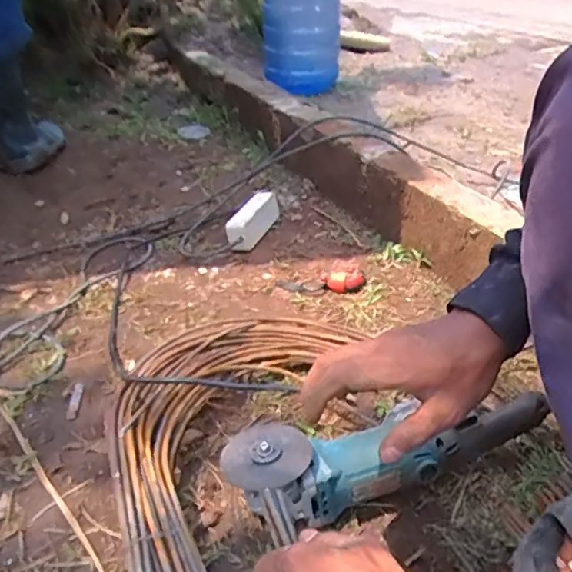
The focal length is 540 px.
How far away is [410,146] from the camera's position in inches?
53.42

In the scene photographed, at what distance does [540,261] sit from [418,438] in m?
0.24

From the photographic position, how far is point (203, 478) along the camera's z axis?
58.1 centimetres

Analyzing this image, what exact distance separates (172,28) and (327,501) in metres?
2.06

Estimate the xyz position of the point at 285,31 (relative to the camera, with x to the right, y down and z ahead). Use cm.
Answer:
(-0.1, -86.3, 184.9)

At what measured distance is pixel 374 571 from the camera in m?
0.31

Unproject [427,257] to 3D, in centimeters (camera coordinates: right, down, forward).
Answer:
(22.9, -4.7, 88.0)

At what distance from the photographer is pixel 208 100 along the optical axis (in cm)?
172.5

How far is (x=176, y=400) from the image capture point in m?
0.60

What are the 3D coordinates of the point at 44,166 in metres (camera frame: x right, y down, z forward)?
(-0.665, -0.330, 1.501)

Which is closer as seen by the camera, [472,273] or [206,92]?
[472,273]

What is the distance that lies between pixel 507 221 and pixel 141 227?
68.9 centimetres

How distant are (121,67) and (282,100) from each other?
1.01 meters

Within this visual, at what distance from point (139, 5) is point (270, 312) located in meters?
1.67

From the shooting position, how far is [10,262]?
1029 mm

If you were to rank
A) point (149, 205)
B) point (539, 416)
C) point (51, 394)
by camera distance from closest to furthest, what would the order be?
point (539, 416), point (51, 394), point (149, 205)

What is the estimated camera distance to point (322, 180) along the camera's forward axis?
1179 mm

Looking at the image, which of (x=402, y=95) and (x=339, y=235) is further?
(x=402, y=95)

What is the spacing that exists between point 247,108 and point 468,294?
1.23 metres

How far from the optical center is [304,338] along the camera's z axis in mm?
752

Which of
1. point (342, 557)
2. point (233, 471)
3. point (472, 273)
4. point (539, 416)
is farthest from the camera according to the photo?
point (472, 273)

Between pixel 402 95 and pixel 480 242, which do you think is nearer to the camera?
pixel 480 242

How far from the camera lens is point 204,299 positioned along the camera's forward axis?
873mm
